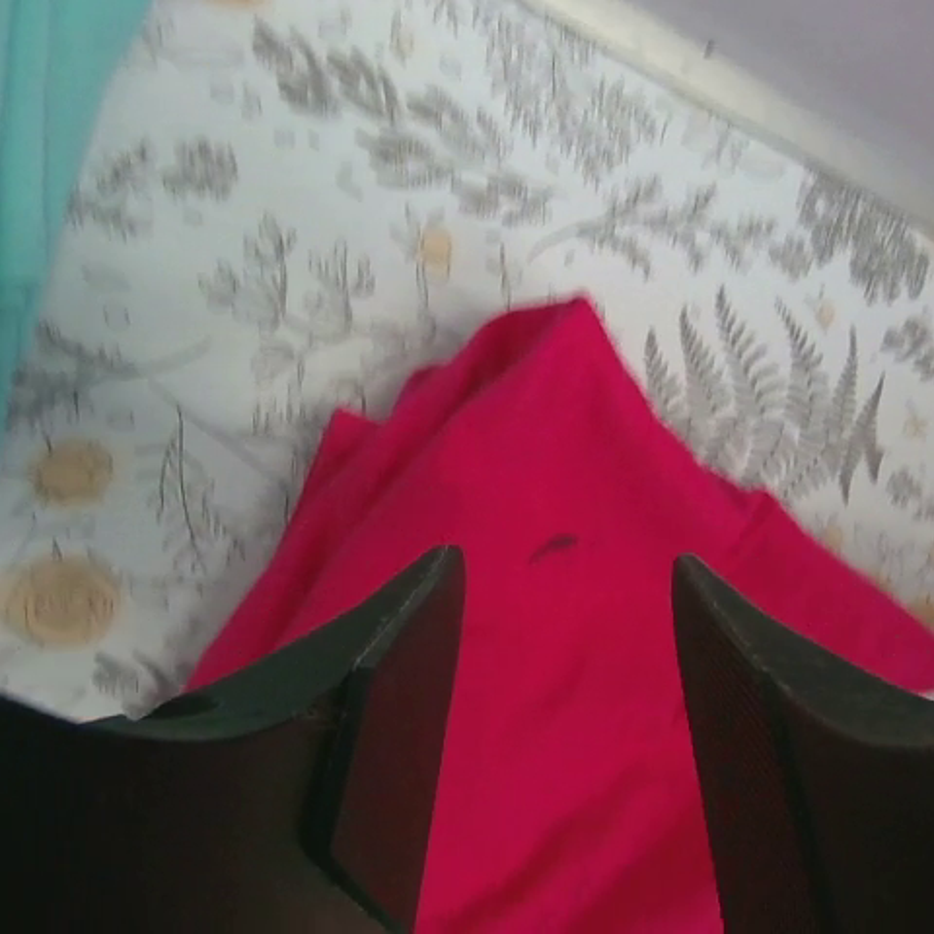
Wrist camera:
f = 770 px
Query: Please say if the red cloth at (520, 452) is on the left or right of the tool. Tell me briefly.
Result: Going by the photo, left.
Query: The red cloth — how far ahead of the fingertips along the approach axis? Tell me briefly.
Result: Estimated 3 in.
